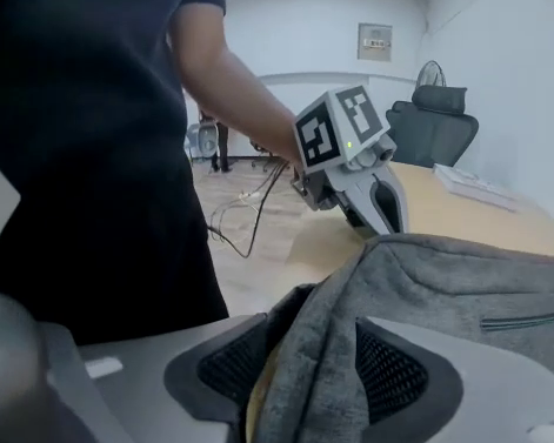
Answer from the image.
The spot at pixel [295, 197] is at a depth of 1967 mm.
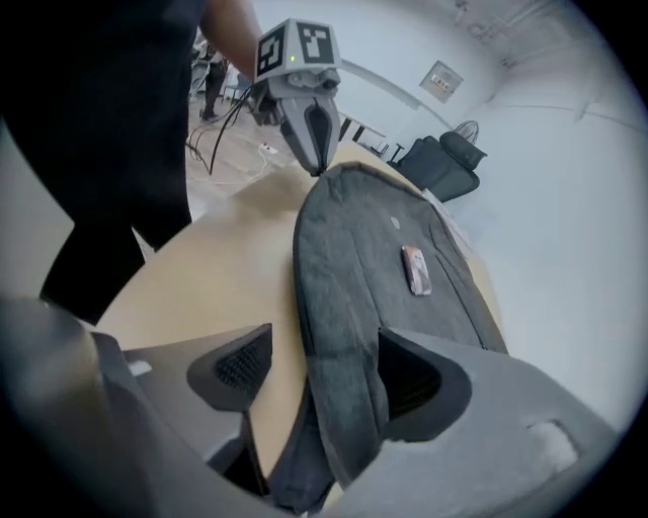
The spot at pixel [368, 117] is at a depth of 1911 mm.
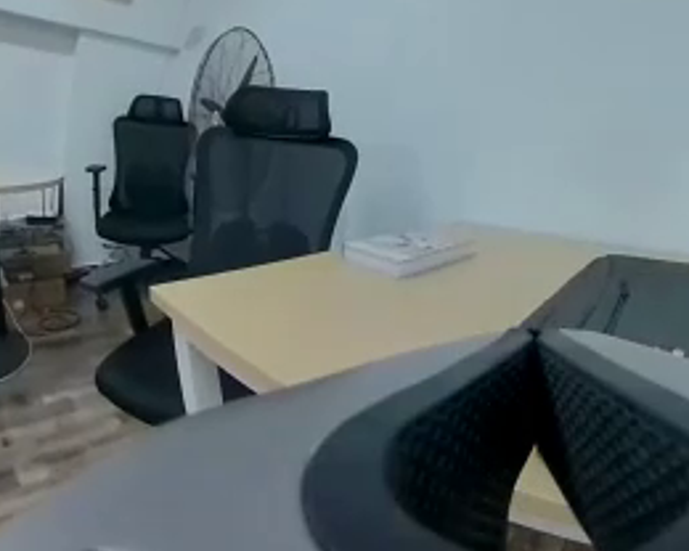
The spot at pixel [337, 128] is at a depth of 1699 mm.
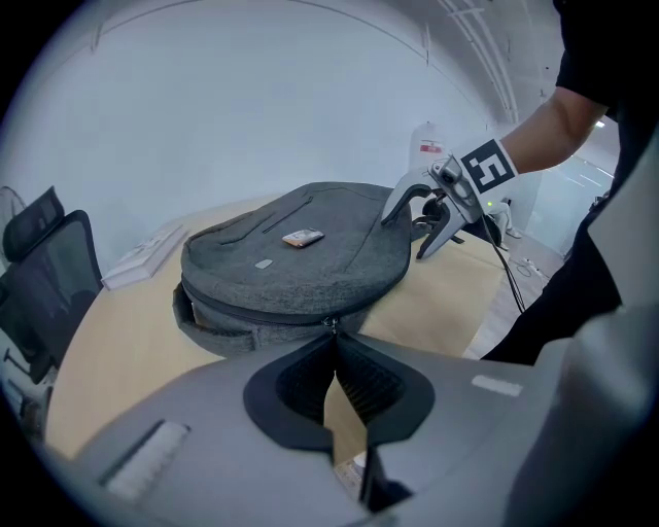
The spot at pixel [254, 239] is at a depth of 255 mm.
